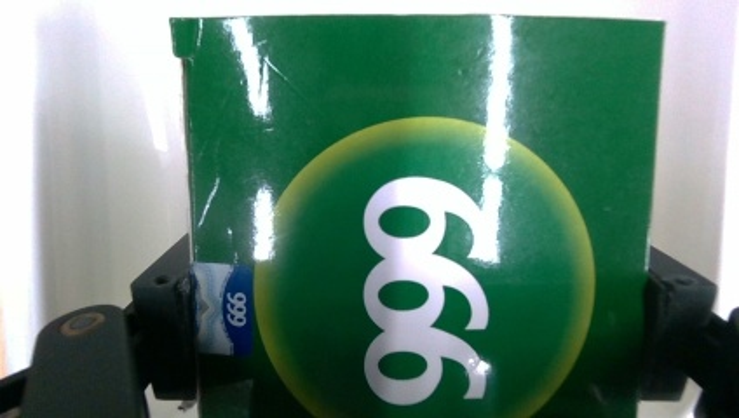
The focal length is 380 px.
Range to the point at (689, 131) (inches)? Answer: 9.8 inches.
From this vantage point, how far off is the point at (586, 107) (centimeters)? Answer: 6.4 centimeters.
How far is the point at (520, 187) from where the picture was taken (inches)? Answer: 2.6 inches.
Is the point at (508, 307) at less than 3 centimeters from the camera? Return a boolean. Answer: False
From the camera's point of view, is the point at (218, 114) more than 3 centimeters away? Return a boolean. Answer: True
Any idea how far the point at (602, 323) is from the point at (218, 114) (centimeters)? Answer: 7.9 centimeters.
